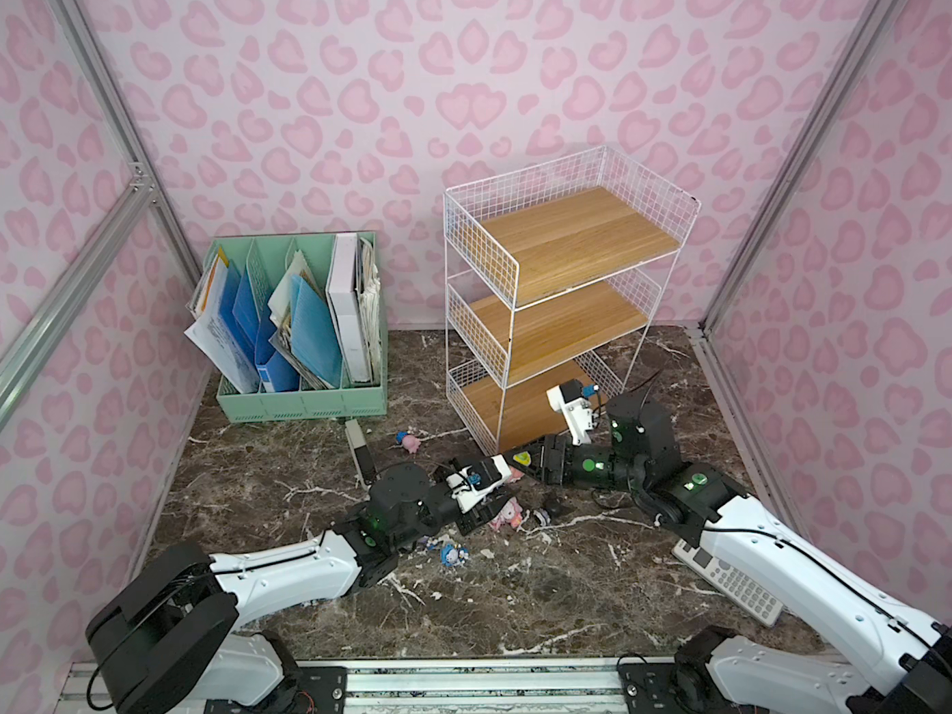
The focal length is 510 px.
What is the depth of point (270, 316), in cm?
92.6
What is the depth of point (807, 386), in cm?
96.6
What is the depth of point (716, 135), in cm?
92.5
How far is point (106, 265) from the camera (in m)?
0.811
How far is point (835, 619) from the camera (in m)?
0.442
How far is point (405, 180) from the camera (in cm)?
99.4
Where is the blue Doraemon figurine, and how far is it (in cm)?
(451, 555), 86.0 cm
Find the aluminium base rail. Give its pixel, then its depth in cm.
(314, 693), 74.9 cm
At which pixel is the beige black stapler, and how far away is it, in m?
(359, 447), 0.976 m
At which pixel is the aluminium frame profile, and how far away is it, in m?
(12, 381), 0.634 m
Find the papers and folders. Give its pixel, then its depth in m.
(307, 335), 0.957 m
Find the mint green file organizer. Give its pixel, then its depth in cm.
(316, 402), 103.1 cm
